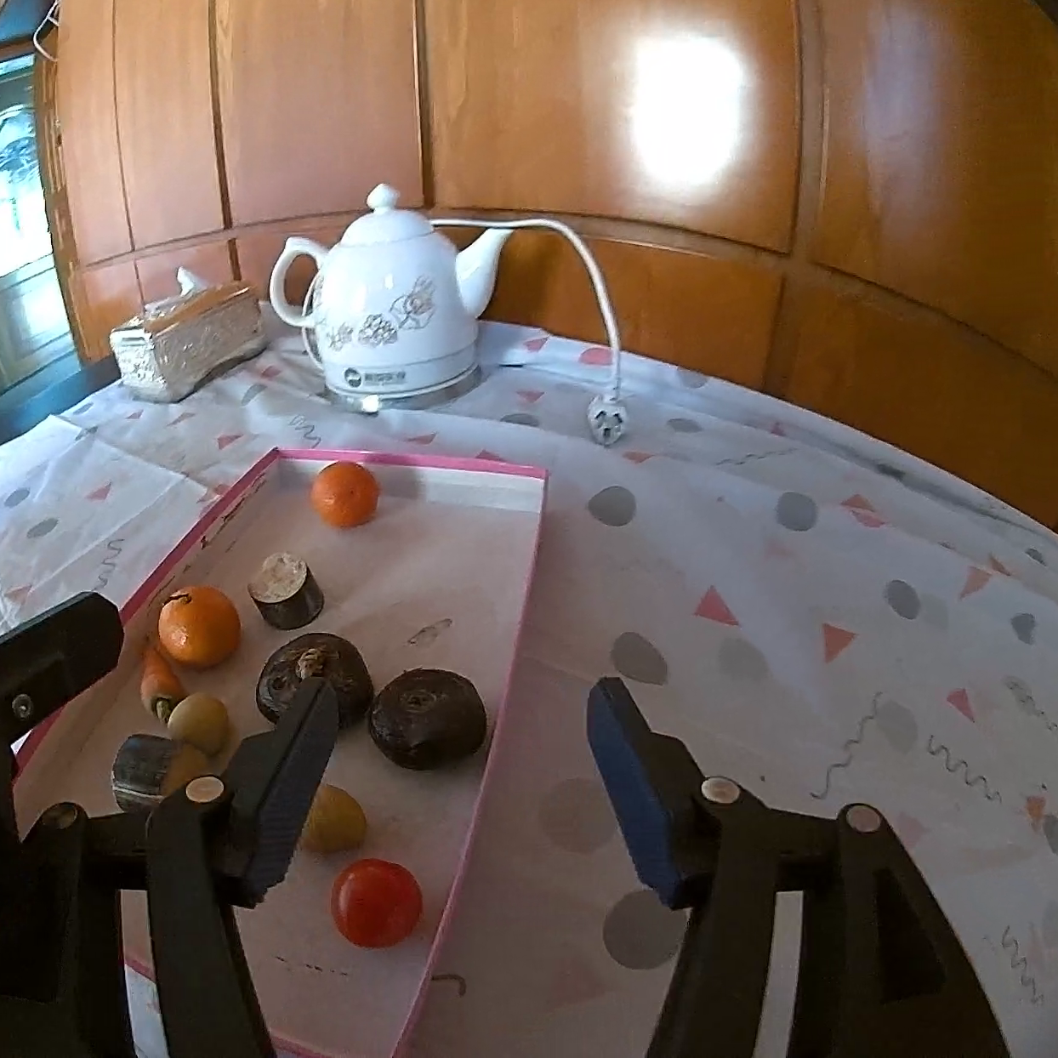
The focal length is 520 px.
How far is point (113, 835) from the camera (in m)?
0.062
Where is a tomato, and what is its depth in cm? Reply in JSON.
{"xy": [375, 898], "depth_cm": 12.9}
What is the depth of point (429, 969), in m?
0.111
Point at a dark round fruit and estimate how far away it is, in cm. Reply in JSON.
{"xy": [427, 722], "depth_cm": 16.7}
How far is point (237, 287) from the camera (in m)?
0.539
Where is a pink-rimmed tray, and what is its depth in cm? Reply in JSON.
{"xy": [431, 580], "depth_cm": 27.0}
